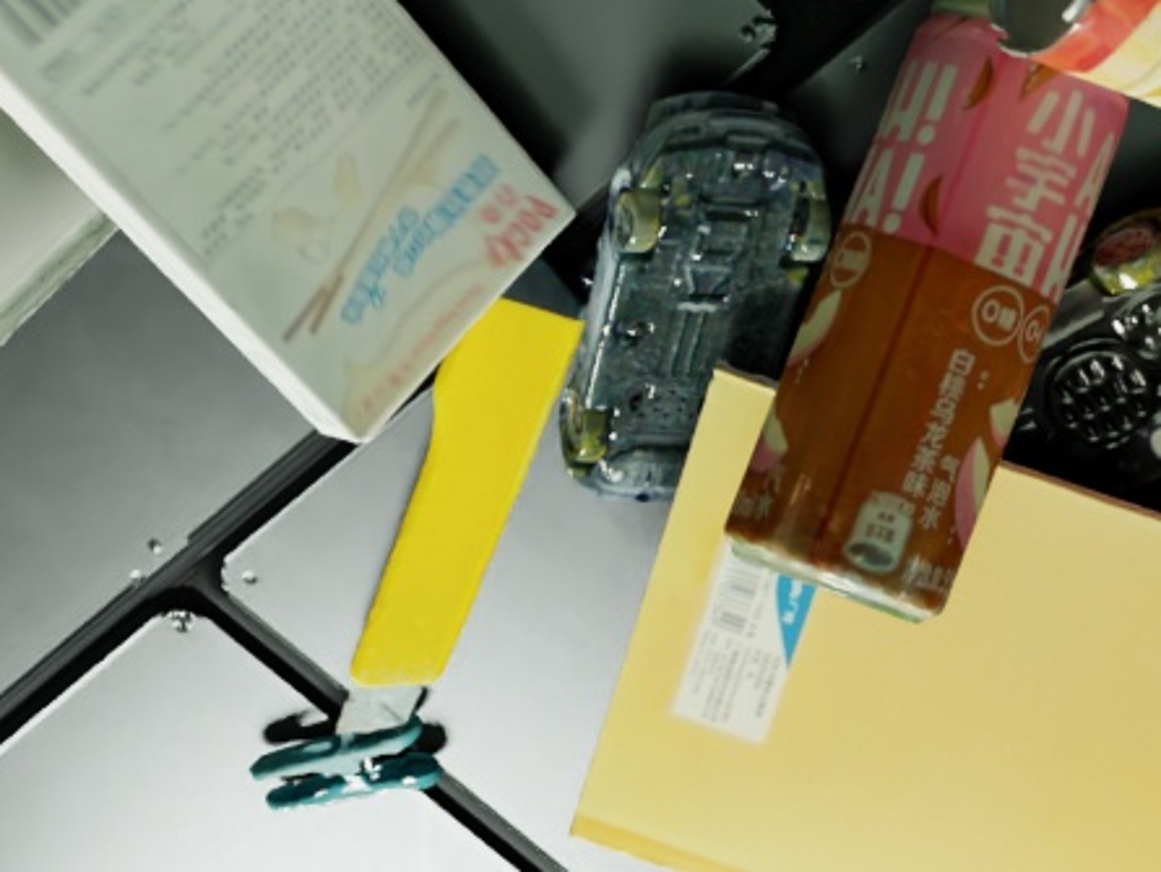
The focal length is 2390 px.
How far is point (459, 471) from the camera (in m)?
0.661
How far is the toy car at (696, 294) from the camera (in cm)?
62.9
